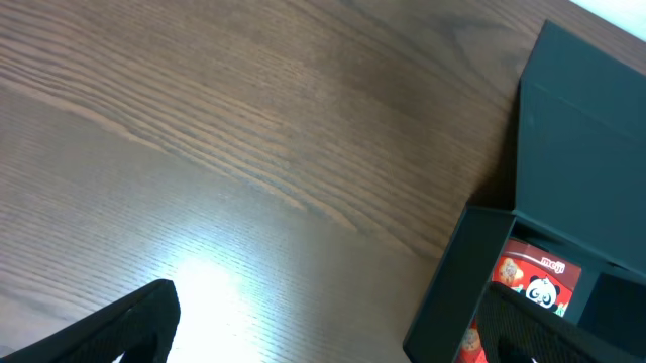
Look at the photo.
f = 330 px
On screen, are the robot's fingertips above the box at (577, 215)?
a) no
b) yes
a
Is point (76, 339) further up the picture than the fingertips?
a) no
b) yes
a
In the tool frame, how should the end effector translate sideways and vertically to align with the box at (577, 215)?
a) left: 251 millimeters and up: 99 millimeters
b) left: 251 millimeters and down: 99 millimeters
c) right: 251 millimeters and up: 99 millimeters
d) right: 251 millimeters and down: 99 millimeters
d
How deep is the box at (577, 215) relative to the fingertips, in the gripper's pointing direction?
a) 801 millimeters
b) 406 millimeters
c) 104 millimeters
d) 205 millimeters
d
